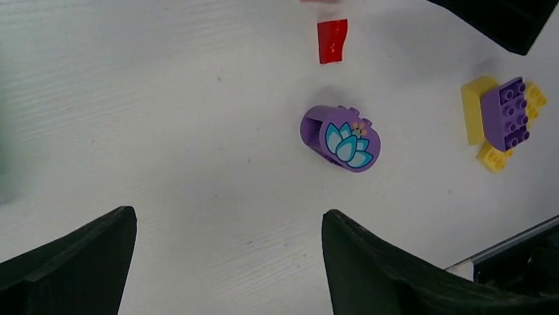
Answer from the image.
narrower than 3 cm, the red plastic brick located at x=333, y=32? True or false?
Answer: true
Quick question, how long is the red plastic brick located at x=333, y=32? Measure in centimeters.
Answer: 3.1
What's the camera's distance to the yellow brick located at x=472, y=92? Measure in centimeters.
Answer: 36.1
